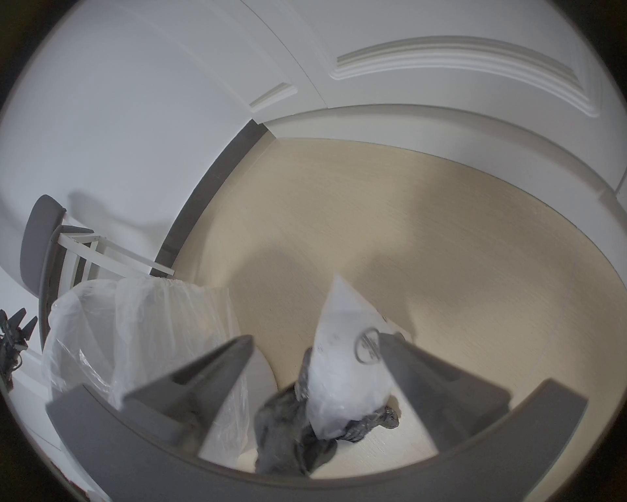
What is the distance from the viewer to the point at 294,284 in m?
0.25

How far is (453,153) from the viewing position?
16.2 cm

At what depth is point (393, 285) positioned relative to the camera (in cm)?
17.0

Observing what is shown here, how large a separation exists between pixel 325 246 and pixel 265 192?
26.2 cm

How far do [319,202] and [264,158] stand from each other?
15.34 inches

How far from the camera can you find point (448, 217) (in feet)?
0.53

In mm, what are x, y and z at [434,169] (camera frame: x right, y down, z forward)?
(168, -115, 190)

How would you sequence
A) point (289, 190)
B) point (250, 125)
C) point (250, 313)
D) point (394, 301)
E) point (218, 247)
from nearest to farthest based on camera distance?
point (394, 301) < point (250, 313) < point (289, 190) < point (218, 247) < point (250, 125)

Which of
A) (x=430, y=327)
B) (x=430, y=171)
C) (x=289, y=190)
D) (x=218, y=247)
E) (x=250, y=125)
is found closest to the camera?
(x=430, y=327)

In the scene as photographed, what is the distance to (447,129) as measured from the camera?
0.14m

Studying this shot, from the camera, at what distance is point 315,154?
0.36 meters

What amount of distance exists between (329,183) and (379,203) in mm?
110

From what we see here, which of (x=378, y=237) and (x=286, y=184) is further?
(x=286, y=184)

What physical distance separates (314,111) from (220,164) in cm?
57.6

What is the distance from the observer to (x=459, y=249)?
14.3cm

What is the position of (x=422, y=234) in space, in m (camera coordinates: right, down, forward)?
(0.124, -0.020, 0.172)

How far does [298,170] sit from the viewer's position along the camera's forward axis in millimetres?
371

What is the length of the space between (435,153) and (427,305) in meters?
0.21

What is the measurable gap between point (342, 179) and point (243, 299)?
281mm

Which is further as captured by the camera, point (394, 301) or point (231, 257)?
point (231, 257)

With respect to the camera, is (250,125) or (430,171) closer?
(430,171)

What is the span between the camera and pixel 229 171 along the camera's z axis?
69.6cm

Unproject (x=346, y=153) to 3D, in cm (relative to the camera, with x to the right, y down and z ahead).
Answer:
(6.6, -19.3, 30.2)
